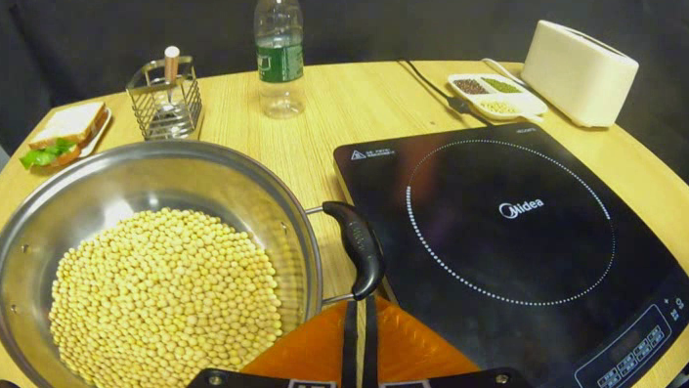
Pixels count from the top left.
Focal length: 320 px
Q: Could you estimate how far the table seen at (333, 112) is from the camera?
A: About 43.3 centimeters
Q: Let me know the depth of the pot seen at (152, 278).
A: About 20.8 centimeters
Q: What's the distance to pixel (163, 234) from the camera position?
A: About 23.8 centimeters
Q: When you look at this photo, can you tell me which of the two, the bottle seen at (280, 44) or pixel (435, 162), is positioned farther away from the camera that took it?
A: The bottle seen at (280, 44)
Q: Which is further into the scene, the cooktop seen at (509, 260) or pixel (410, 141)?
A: Pixel (410, 141)
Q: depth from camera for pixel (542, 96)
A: About 48.0 centimeters
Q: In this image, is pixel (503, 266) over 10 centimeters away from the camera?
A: Yes
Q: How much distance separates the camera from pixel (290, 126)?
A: About 41.0 centimeters
